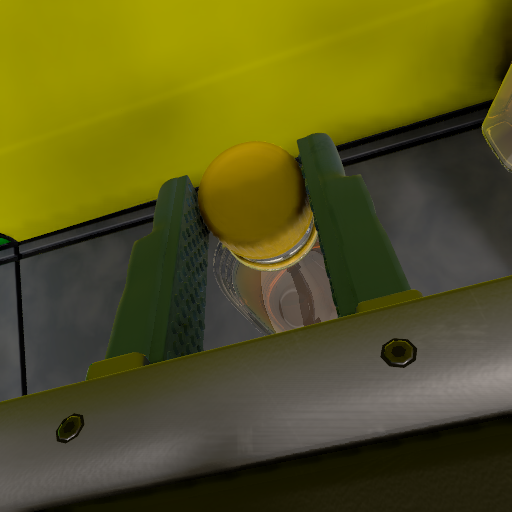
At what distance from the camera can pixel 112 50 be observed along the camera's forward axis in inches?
10.80

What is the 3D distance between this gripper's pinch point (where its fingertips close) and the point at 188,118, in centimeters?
22.3

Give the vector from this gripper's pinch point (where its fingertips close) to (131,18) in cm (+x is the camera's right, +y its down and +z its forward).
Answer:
(-6.8, -10.8, 10.2)

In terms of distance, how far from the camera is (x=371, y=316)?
6.8 centimetres

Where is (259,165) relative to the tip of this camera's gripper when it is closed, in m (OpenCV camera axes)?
(0.003, -0.004, -0.007)

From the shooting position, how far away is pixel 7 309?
0.49m

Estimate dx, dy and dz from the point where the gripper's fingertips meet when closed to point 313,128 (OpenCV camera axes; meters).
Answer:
(0.053, -0.088, 0.253)

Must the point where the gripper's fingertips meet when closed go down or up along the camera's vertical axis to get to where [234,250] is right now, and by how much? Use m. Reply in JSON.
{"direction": "down", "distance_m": 0.023}

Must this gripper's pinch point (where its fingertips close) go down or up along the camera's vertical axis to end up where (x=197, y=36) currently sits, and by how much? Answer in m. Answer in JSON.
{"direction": "up", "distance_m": 0.108}

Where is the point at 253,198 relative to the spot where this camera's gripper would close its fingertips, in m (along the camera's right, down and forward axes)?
(0.001, 0.007, -0.009)

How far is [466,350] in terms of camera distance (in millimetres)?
59

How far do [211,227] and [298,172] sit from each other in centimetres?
3.2

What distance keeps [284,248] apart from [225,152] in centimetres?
3.7

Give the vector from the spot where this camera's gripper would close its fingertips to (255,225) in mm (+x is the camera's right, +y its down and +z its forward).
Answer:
(2, 15, -11)

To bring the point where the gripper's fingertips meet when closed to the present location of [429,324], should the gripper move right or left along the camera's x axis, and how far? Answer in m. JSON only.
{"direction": "right", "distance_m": 0.026}

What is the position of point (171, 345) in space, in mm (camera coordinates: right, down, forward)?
(-18, 19, 99)

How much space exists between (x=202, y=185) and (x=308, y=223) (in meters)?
0.04

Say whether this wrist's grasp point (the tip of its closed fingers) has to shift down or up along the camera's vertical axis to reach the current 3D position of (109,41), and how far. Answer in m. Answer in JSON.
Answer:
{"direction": "up", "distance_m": 0.101}

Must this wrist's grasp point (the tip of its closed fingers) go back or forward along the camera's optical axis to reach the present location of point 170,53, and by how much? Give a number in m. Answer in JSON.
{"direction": "forward", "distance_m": 0.134}

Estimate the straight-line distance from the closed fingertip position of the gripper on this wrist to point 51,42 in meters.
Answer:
0.18
